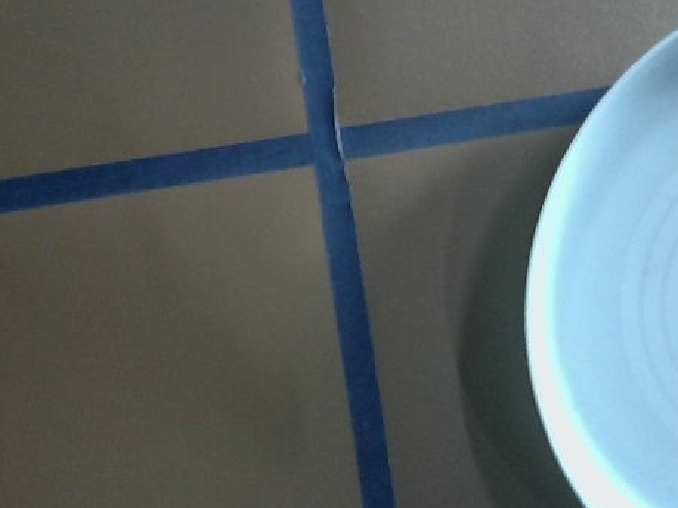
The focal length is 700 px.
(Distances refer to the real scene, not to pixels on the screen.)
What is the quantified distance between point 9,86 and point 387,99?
0.408 ft

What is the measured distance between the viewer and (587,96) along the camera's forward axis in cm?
23.4

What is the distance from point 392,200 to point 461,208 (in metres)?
0.02

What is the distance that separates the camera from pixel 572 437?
0.23 m

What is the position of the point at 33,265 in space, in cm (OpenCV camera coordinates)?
(-10.1, 0.4, 23.0)

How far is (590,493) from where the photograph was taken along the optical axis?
0.23m

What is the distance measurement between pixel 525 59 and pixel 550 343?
96 mm

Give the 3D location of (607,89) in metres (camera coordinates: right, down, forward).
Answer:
(0.091, -0.056, 0.234)

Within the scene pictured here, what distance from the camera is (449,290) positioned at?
0.23 m

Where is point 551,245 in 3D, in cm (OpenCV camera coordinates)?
(7.1, -0.3, 23.2)

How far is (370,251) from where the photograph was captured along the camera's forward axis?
0.23 meters

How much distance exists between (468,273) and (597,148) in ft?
0.19

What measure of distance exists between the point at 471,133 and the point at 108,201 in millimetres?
123

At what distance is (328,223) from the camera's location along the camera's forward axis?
23.2cm

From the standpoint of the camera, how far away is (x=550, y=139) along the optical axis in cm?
23.4

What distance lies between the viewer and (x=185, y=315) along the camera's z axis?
0.23 meters

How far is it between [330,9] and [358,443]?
0.477ft

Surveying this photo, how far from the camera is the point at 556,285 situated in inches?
9.19
